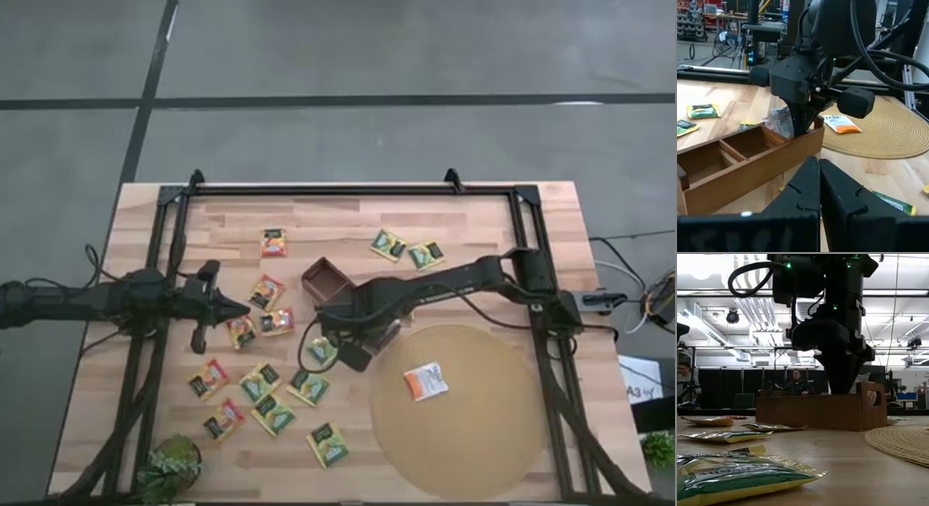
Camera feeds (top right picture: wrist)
Tell me the sideways offset of the wooden box at pixel (739,160) relative to the end effector. Give it in m.
0.09 m left.
How deep is the wooden box at pixel (739,160) relative to the fingertips, in the gripper's pointing direction? Give it in m.
0.17 m.
